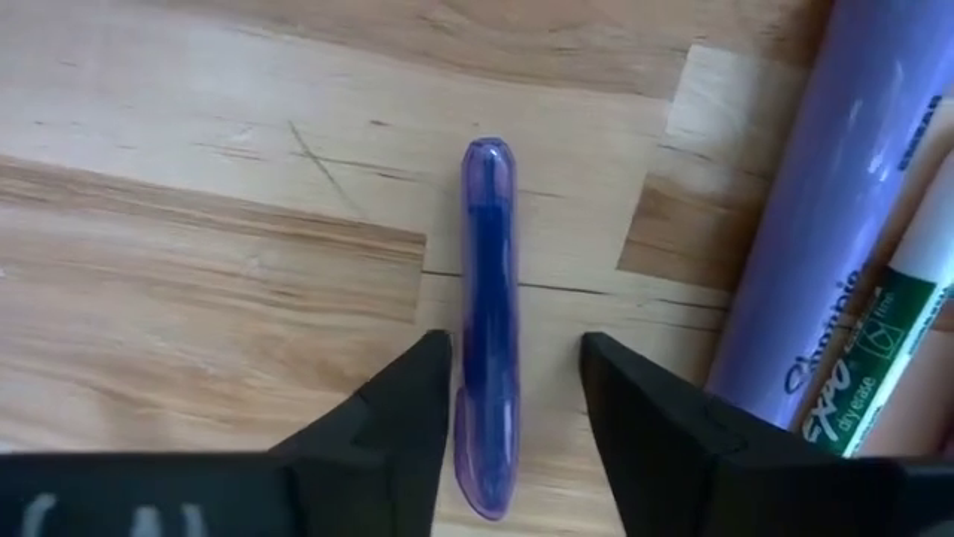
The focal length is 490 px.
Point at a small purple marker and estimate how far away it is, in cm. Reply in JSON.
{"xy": [486, 312], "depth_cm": 8.9}
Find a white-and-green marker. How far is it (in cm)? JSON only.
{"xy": [895, 351], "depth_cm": 9.3}
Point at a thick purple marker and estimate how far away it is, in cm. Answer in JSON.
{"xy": [826, 224], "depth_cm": 8.1}
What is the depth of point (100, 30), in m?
0.077
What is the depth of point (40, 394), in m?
0.110
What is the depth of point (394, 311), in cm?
9.6
